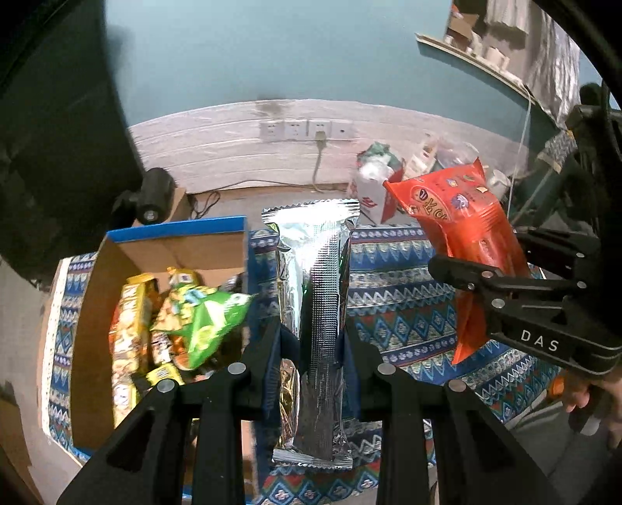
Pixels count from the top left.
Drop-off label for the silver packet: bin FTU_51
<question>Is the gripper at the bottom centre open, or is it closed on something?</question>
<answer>It is closed on a shiny silver packet.</answer>
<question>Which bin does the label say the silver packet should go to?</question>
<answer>The label says it should go to bin FTU_51.</answer>
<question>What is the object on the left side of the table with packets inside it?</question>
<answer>It is an open cardboard box with a blue rim.</answer>
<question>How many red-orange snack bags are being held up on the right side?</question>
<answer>There is one red-orange bag held up on the right.</answer>
<question>Depth to the blue cardboard box at pixel column 175, row 229, please. Answer in centimeters. Return JSON.</question>
<answer>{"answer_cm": 27.3}</answer>
<question>Out of the green bag at pixel column 206, row 323 and the spot at pixel column 267, row 158, which is closer in? Return JSON.</question>
<answer>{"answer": "green bag at pixel column 206, row 323"}</answer>
<question>The blue patterned cloth at pixel column 400, row 307 and the blue cardboard box at pixel column 175, row 229: distance? Answer in centimeters. Return JSON.</question>
<answer>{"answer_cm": 34.7}</answer>
<question>Depth to the long silver foil snack pack at pixel column 315, row 295, please. Answer in centimeters. Return JSON.</question>
<answer>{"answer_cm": 10.8}</answer>
